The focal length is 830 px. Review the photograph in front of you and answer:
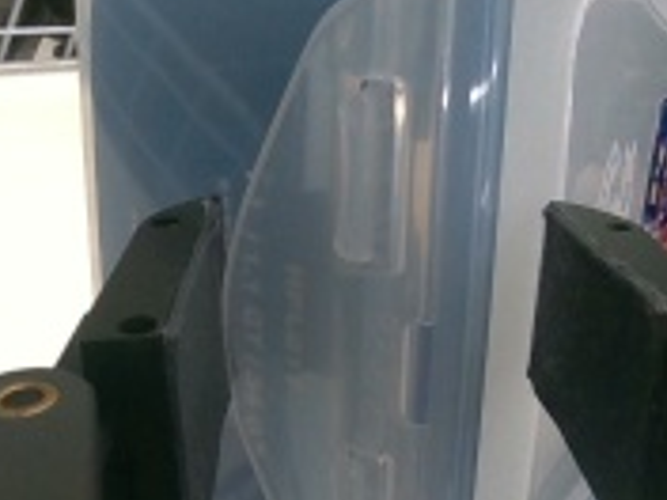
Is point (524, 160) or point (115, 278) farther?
point (524, 160)

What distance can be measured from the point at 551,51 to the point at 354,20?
4.2 centimetres

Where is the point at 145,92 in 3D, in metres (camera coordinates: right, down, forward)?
(-0.035, -0.029, 0.153)

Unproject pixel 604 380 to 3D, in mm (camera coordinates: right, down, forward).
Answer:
(32, 15, 95)

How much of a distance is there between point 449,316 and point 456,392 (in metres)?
0.012

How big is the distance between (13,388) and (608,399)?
2.55 inches

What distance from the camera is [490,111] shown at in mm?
110

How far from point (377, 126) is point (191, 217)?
0.029m

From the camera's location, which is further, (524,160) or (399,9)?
(524,160)

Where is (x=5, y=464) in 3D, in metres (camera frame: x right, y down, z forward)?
(-0.028, 0.018, 0.068)

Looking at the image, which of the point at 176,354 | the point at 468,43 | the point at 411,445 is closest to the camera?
the point at 176,354

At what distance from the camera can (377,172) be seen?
11.8 cm

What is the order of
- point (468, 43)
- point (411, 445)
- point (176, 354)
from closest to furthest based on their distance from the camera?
1. point (176, 354)
2. point (468, 43)
3. point (411, 445)

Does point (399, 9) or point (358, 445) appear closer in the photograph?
point (399, 9)

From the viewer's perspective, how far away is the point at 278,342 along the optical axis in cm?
14.2

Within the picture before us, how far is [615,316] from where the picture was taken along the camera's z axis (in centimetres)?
9.4

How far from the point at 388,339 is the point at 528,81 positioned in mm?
47

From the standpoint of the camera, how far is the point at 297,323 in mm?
138

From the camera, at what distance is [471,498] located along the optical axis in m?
0.133

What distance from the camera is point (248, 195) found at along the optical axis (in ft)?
0.457

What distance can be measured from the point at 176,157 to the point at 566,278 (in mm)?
76

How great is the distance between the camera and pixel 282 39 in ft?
0.427

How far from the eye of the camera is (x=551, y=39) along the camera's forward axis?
14.0cm
